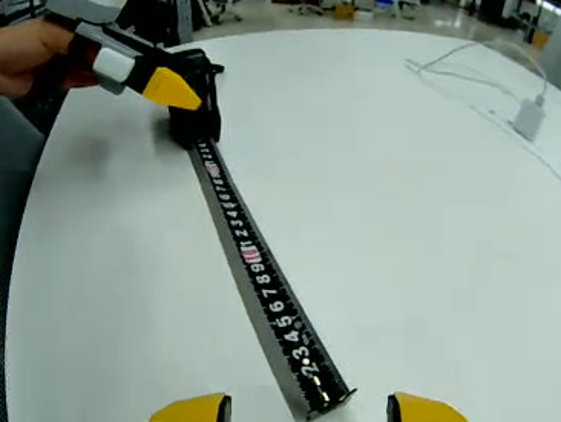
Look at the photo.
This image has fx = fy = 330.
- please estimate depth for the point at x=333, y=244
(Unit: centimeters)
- 20.8 cm
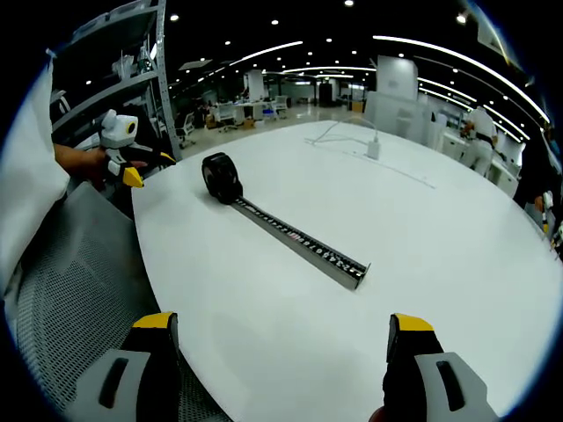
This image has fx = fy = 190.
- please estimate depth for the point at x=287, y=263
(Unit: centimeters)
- 21.1 cm
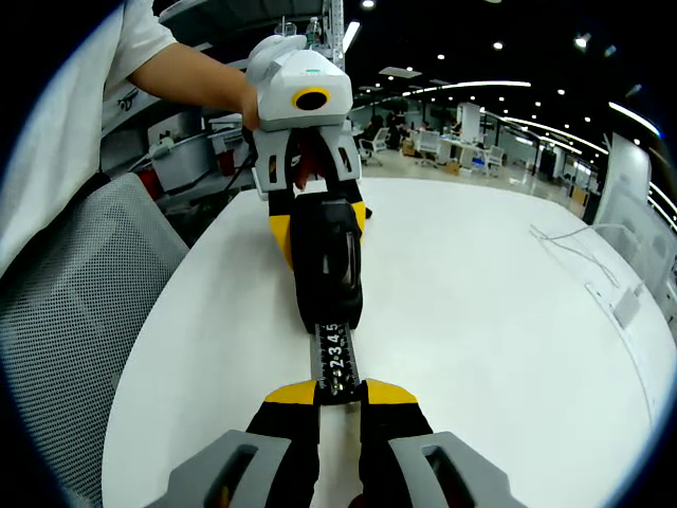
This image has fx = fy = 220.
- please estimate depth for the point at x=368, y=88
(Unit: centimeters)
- 413.7 cm
